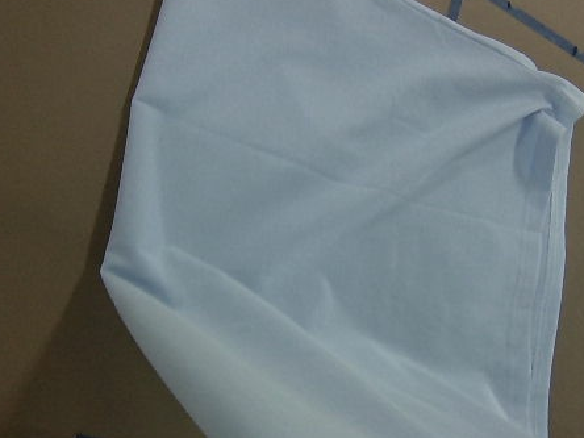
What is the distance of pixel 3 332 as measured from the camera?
0.342 m

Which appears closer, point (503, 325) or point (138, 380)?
point (138, 380)

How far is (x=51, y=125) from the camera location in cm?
36.4

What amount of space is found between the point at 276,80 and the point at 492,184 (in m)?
0.194

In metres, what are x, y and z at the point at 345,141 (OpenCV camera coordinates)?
(0.037, -0.054, 0.431)

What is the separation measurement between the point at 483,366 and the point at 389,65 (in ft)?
0.789

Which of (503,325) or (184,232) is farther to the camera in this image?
(503,325)

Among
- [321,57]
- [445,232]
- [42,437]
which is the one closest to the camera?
[42,437]

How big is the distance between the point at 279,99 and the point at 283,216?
78 millimetres

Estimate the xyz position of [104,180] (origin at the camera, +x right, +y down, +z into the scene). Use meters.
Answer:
(-0.111, -0.022, 0.372)

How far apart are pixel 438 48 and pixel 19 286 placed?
337mm

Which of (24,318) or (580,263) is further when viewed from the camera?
(580,263)

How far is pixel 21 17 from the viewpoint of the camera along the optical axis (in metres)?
0.363

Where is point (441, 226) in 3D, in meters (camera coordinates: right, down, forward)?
(0.114, 0.006, 0.461)

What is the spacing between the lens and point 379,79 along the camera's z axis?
1.470 ft

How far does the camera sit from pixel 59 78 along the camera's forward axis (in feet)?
1.206

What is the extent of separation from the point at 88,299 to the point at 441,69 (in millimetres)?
303

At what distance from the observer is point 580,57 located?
1.754 feet

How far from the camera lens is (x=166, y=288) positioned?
14.37 inches

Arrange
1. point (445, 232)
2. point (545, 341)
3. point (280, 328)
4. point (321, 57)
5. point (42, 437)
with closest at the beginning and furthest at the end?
point (42, 437), point (280, 328), point (321, 57), point (445, 232), point (545, 341)

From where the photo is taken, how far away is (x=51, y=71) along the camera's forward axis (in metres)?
0.366

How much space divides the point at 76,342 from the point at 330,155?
0.662 feet

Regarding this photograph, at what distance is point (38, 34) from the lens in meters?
0.365
